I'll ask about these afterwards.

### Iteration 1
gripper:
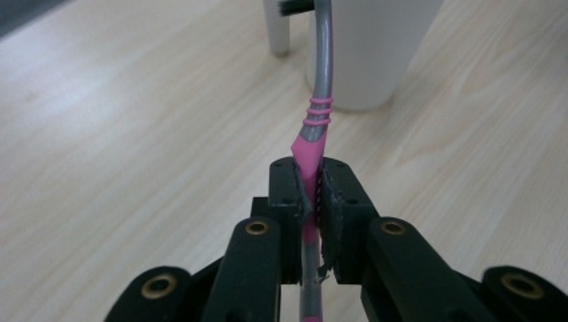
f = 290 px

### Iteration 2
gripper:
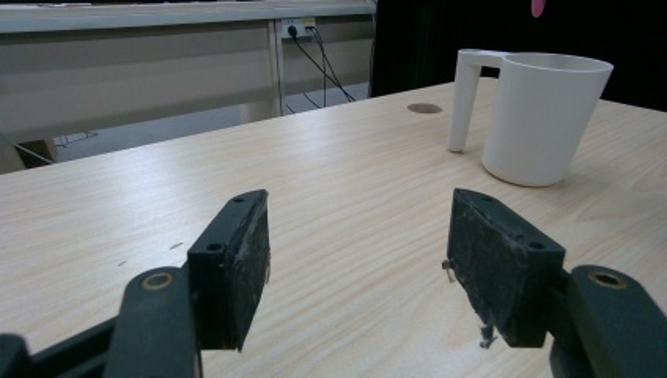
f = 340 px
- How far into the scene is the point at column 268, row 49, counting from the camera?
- 149.5 cm.
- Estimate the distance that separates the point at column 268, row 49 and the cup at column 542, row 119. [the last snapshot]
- Just about 142.9 cm.
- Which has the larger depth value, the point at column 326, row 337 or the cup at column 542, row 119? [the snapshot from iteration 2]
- The cup at column 542, row 119, by depth.
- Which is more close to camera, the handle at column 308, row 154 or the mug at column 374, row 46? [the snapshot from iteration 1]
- the handle
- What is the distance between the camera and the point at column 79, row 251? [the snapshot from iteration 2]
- Depth: 22.4 cm.
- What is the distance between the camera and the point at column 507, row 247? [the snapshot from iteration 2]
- About 7.5 cm from the camera.
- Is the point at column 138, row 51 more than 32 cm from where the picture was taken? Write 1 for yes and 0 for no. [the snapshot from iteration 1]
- 0
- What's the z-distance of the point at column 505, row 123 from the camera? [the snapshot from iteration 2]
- Looks like 27.8 cm.
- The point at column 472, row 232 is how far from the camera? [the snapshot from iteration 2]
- The point at column 472, row 232 sits about 9.0 cm away.
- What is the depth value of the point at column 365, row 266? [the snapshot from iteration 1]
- 7.3 cm, roughly.
